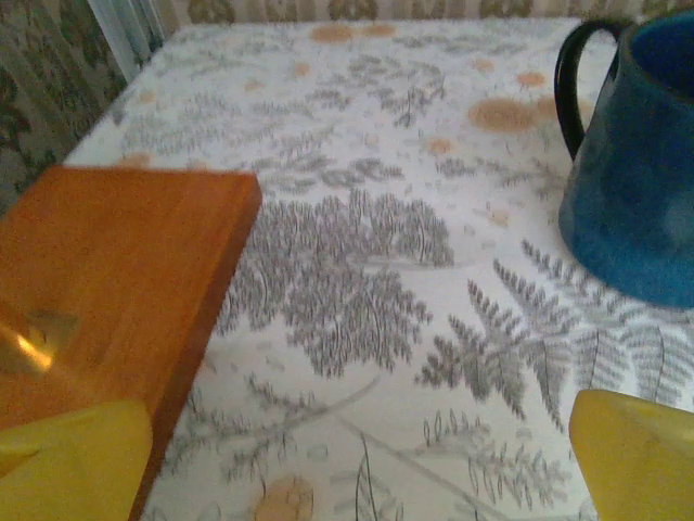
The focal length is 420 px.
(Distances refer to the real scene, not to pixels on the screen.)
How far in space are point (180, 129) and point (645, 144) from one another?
0.861 ft

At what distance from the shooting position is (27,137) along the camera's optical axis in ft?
1.056

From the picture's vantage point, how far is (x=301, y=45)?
357mm

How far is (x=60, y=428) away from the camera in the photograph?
0.253 feet

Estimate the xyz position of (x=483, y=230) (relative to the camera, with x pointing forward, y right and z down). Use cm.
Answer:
(20.9, 6.5, -1.5)

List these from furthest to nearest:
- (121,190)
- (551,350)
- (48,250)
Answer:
1. (121,190)
2. (48,250)
3. (551,350)

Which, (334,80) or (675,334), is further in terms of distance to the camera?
(334,80)

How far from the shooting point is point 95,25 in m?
0.385

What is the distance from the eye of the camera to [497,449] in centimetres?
14.3

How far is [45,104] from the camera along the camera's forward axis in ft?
1.102

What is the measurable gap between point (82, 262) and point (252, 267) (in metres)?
0.074

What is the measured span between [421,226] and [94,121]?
1.131ft

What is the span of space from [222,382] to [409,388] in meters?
0.073

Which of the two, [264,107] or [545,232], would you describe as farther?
[264,107]

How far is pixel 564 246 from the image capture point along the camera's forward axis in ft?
0.652

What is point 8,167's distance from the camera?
1.008 ft

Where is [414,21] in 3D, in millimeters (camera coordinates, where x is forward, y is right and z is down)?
(398, 61, -228)
